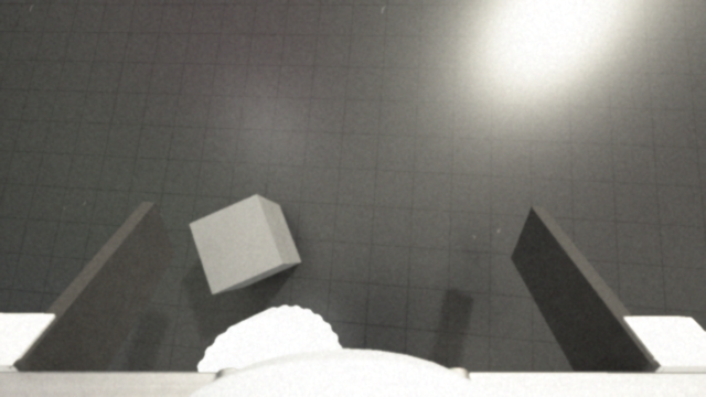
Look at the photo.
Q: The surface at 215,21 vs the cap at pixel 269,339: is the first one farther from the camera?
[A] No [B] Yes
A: B
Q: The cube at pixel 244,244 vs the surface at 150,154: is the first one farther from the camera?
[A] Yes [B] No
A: B
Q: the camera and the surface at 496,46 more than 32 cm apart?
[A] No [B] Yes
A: A
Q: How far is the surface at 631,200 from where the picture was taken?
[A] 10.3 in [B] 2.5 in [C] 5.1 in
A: C
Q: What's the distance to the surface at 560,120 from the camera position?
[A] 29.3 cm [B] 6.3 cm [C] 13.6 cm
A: C
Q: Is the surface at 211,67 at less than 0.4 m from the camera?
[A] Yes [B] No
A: A
